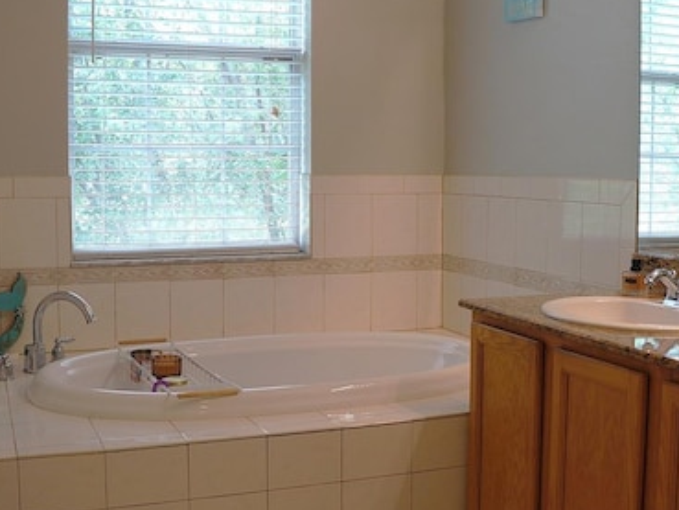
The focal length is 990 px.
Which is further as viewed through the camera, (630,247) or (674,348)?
(630,247)

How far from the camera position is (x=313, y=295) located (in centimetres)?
407

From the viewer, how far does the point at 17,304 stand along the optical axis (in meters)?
3.63

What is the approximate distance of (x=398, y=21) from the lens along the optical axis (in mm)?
4072

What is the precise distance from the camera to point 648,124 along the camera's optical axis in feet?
9.62

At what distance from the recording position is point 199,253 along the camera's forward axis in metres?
3.93

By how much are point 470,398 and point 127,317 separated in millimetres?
1504

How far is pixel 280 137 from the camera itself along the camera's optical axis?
402 centimetres

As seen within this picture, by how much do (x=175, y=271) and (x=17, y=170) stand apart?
27.1 inches

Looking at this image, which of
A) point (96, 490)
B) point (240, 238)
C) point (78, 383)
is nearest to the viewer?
point (96, 490)

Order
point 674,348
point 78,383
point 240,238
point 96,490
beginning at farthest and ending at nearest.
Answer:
1. point 240,238
2. point 78,383
3. point 96,490
4. point 674,348

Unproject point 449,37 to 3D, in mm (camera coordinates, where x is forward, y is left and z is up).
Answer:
(4103, -459, 903)

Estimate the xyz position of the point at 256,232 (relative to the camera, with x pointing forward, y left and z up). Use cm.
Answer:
(403, 33, 9)

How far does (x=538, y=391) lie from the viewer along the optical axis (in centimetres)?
248

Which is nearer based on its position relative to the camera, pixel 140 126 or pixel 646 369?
pixel 646 369

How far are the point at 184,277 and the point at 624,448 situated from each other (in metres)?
2.12

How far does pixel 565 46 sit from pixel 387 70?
0.95 metres

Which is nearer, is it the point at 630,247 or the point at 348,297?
the point at 630,247

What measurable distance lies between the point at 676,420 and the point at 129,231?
94.3 inches

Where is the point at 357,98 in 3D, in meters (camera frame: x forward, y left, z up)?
(4.04, -0.08, 0.64)

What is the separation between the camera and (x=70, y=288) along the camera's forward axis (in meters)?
3.72

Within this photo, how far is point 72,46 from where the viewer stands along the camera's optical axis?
146 inches

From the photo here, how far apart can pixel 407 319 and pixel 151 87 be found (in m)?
1.41
